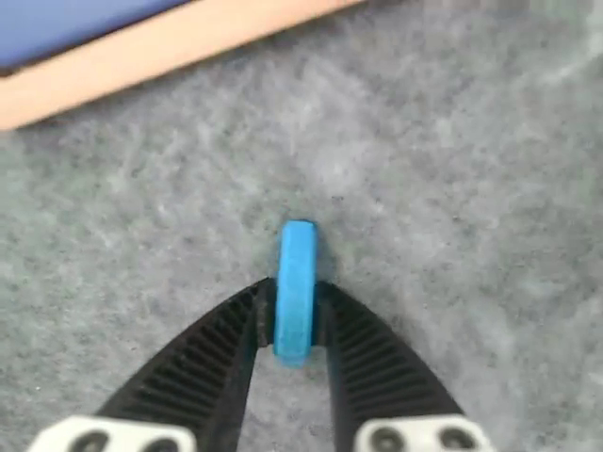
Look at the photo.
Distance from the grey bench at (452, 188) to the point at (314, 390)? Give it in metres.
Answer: Best guess: 0.081 m.
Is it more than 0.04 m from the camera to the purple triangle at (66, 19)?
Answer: Yes
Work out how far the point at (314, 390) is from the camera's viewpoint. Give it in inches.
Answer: Its depth is about 5.6 in.
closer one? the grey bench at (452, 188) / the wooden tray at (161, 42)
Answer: The closer one is the wooden tray.
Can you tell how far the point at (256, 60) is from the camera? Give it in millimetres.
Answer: Close to 97 mm.
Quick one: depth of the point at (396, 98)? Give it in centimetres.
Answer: Around 9.9 cm.
